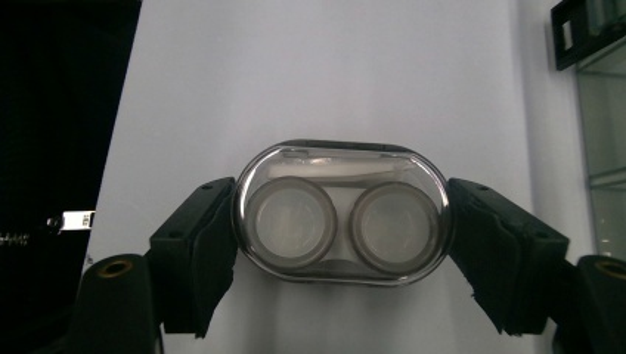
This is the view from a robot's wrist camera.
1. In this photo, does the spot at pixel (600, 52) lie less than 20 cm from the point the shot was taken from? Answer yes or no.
yes
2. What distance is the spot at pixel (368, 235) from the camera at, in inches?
3.1
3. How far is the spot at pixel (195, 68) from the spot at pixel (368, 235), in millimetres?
96
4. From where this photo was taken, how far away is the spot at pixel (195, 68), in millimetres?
126
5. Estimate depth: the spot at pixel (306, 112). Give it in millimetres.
124
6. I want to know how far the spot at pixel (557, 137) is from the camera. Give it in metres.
0.127
